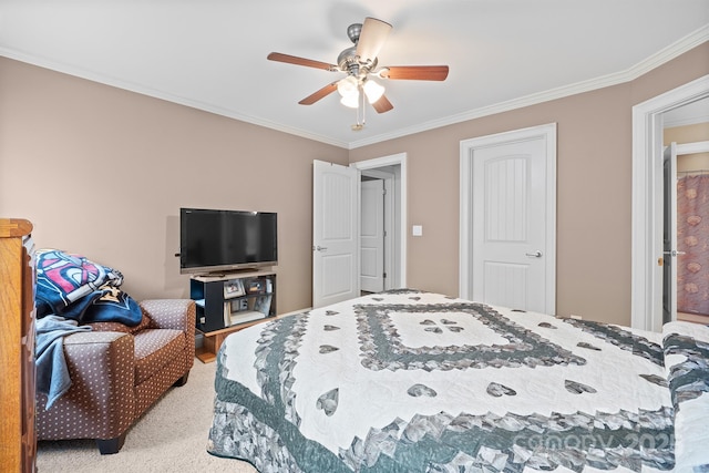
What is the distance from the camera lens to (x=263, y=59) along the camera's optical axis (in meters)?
2.26

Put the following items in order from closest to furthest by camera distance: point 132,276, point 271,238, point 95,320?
point 95,320 → point 132,276 → point 271,238

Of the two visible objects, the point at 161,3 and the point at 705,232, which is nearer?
the point at 161,3

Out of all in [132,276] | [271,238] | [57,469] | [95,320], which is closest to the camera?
[57,469]

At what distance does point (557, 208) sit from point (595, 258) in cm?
52

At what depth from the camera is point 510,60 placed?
7.50ft

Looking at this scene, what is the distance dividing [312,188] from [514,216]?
2344 millimetres

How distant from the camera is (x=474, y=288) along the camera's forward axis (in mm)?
3379

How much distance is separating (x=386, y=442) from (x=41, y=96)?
10.5 feet

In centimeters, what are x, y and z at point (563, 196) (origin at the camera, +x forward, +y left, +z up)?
(280, -187, 36)

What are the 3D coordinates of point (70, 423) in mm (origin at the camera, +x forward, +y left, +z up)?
(1588, 1443, -951)

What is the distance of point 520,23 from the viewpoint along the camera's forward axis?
188cm

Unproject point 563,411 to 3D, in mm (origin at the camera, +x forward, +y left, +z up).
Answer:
(836, -558, -468)

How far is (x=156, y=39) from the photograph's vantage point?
2.04 m

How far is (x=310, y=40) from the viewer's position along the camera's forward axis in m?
2.01

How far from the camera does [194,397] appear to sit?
7.14ft

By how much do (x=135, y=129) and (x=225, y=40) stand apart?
4.24 ft

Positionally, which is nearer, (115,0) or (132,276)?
(115,0)

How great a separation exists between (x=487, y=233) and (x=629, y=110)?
1475 millimetres

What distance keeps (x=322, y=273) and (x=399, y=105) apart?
83.9 inches

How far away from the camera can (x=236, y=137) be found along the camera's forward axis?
3340 millimetres

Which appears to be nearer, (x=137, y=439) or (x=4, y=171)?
(x=137, y=439)

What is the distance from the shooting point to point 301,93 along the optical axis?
9.28 feet
